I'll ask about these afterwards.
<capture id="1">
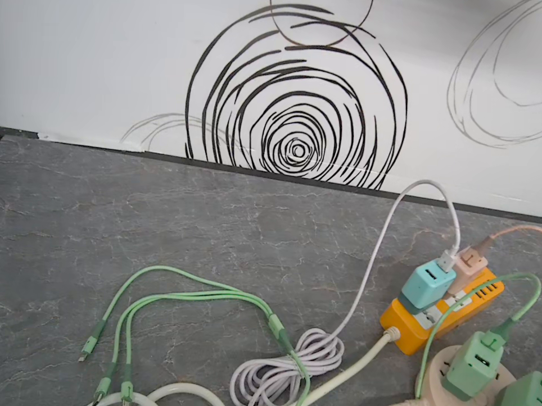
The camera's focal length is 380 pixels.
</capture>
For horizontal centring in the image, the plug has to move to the left.
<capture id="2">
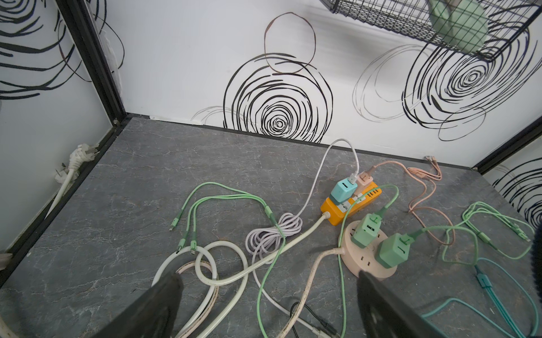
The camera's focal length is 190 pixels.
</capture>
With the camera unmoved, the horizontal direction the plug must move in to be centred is left.
